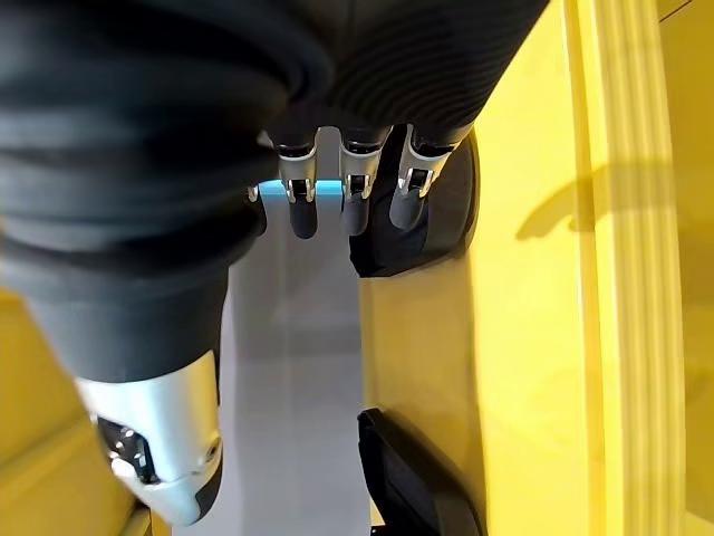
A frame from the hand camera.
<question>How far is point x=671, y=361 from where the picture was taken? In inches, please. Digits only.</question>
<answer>6.4</answer>
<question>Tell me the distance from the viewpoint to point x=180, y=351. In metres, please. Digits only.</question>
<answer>0.067</answer>
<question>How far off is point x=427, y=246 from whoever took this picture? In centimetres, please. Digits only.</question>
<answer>31.2</answer>
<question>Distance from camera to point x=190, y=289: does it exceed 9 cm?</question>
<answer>no</answer>
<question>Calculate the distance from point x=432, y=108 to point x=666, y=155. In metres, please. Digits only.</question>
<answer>0.157</answer>
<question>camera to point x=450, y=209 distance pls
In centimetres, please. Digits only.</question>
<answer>29.6</answer>
